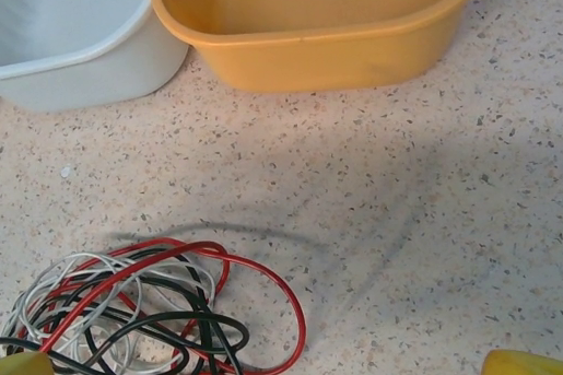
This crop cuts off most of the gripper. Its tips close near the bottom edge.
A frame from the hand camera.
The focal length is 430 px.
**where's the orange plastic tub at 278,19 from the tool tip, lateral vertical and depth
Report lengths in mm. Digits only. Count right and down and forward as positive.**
(+9, -64, +228)

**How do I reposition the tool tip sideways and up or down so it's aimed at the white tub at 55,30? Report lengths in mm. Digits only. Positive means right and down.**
(-158, -56)

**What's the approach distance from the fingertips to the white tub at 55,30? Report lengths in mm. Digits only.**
283

